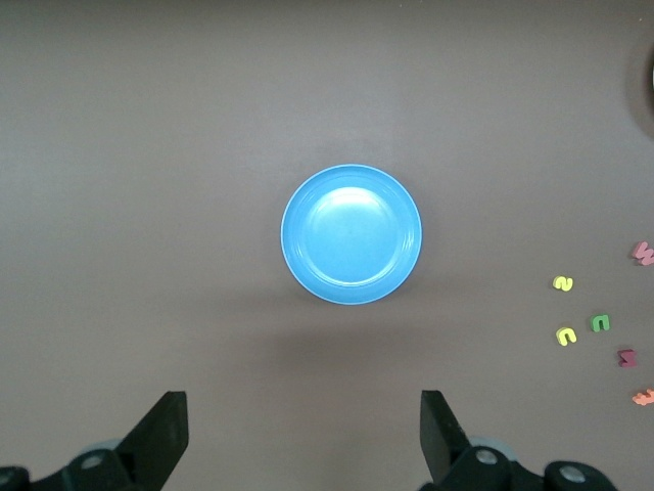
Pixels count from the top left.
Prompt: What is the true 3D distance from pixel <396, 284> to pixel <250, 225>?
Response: 23 cm

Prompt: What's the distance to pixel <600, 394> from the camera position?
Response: 60 cm

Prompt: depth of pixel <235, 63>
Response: 56 cm

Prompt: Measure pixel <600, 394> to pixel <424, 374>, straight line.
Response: 27 cm

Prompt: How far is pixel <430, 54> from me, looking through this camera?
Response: 55 cm

